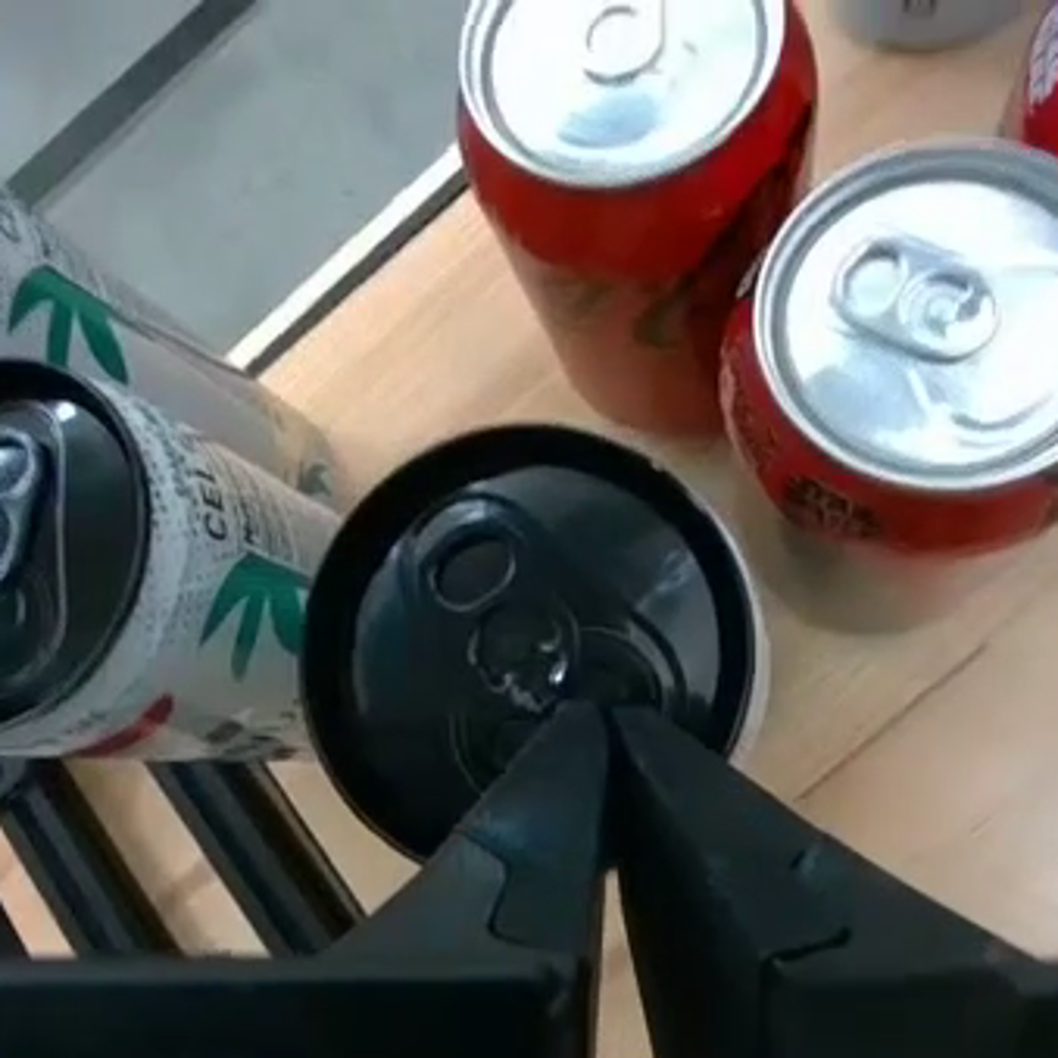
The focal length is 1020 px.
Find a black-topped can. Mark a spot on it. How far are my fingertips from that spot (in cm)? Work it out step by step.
Where the fingertips would meet: pixel (608, 747), depth ≈ 11.0 cm
Black-topped can: pixel (525, 635), depth ≈ 12.3 cm
Ahead = object depth − fingertip depth = 12.3 − 11.0 = 1.3 cm
Right of the fingertips ≈ -0.9 cm
Down from the fingertips ≈ -1.1 cm
Straight-line distance = √(ahead² + right² + down²) = √(1.3² + (-0.9)² + (-1.1)²) = 1.9 cm
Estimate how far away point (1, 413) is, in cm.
14.3
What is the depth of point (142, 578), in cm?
13.2
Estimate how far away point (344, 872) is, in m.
0.28
